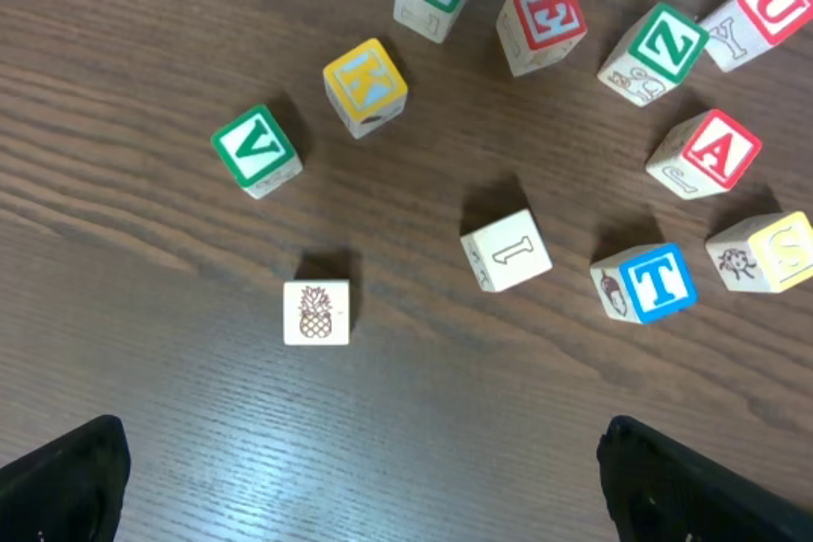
In the tool frame, the yellow-topped cube at pixel column 367, row 90's up/down displacement from the approach line is 4.8 centimetres up.
I need to move sideways to line up with the pineapple block at pixel column 317, row 297, and the move is 1.9 centimetres to the left.
In this image, the green-lettered cube at pixel column 253, row 146 sits on the gripper's left.
The fingertips would draw level with the pineapple block at pixel column 317, row 297 after a forward move of 12.9 centimetres.
To line the gripper up with the yellow-topped cube at pixel column 367, row 90, it needs to move 0.4 centimetres to the right.
